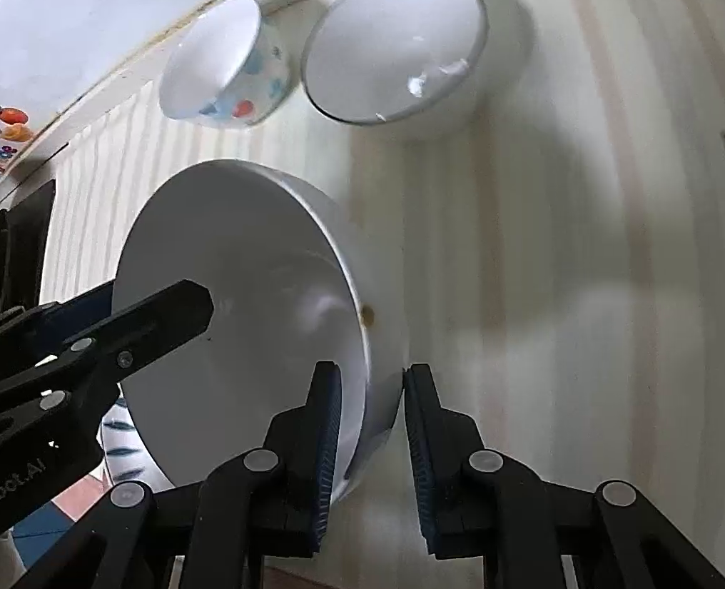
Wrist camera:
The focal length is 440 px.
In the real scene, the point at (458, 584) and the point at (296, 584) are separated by 129 mm, point to point.
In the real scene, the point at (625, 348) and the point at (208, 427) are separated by 204 mm, point to point.
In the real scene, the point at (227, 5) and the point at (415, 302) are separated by 293 mm, point to point.
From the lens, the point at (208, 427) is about 175 mm away.
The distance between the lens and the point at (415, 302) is 261 mm.
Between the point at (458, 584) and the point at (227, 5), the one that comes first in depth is the point at (458, 584).
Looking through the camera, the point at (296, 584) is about 282 mm away.
